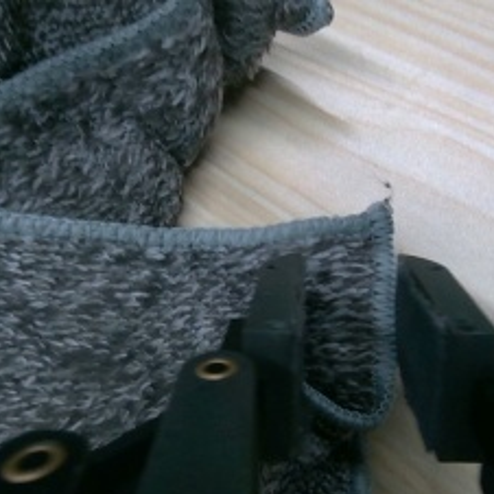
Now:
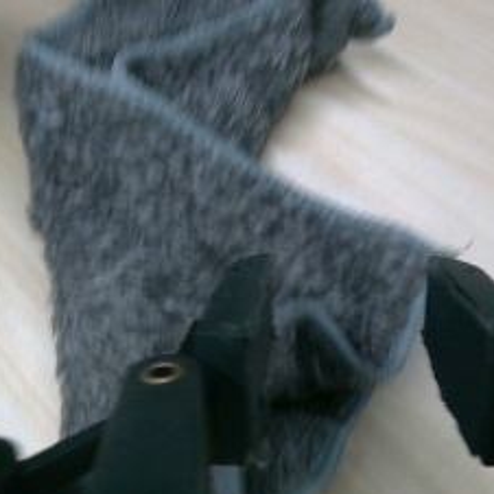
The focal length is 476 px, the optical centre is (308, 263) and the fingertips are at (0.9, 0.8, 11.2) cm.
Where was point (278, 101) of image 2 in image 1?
[189, 148]
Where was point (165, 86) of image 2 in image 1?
[18, 156]
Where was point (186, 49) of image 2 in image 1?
[39, 90]
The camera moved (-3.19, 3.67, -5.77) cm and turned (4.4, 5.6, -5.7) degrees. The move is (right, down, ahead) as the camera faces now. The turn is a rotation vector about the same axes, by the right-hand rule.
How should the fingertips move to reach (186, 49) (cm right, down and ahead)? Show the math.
Same point in image 1: (39, 90)
Lens distortion: small
With the camera's turn undone = (39, 90) rotated by (-4.4, -5.6, 5.7) degrees = (0, 93)
Shift in x = 0 - 186 = -186 px
Pixels from centre = 0 - 308 = -308 px
Depth = (focal length · move right - pixels from centre · move ahead) / shift = (476 · (-3.19) - (-308) · (-5.77)) / (-186) = (-1518.44 - 1777.16) / (-186) = -3295.6 / (-186) = 17.7 cm
Right of the camera = (x - centre x) · depth / focal length = (186 - 308) · 17.7 / 476 = -4.5 cm
Down from the camera = (y - centre y) · depth / focal length = (49 - 263) · 17.7 / 476 = -8.0 cm
From the fingertips = (right, down, depth) - fingertips = (-4.5, -8.0, 17.7) - (0.9, 0.8, 11.2) = (-5.4, -8.8, 6.5) cm
Between the fingers? no
